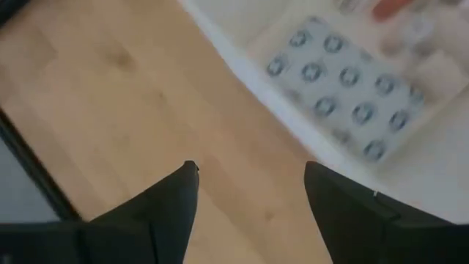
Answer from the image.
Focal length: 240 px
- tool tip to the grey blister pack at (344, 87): 0.24 m
